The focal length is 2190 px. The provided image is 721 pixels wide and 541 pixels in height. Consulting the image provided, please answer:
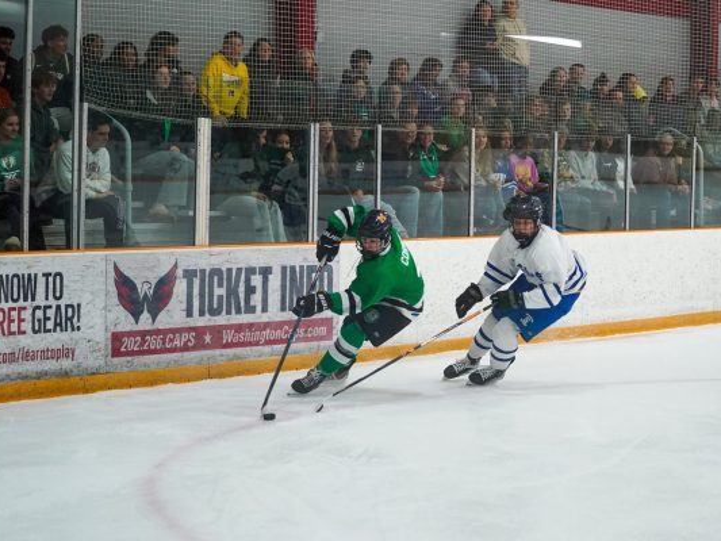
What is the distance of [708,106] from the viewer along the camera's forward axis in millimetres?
16821

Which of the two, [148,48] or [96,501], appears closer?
[96,501]

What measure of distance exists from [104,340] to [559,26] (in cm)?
545

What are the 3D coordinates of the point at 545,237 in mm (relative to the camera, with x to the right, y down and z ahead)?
(932, -167, 10993)

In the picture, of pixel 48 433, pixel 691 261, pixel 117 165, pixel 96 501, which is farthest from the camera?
pixel 691 261

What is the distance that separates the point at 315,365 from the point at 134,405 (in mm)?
1447

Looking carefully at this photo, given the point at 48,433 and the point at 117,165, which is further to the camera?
the point at 117,165

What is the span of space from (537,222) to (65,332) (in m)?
2.39

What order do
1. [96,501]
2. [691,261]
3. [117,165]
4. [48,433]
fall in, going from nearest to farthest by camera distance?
[96,501], [48,433], [117,165], [691,261]

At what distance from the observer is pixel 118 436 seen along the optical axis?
895cm

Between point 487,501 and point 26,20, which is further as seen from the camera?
point 26,20

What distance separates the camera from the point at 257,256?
39.8ft

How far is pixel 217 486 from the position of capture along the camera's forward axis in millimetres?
7429

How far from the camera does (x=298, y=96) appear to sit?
1240 cm

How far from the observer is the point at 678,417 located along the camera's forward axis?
9855 millimetres

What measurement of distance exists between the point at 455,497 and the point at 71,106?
433cm

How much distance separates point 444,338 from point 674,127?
3.56 metres

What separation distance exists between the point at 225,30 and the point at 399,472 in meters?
4.59

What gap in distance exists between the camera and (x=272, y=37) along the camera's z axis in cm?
1215

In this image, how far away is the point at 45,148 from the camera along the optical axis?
10659mm

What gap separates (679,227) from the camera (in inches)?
645

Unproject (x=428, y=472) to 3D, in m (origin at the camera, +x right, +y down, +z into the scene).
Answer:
(0.24, 0.72, 7.83)

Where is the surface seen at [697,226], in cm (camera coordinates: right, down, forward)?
(257, -33, 1664)
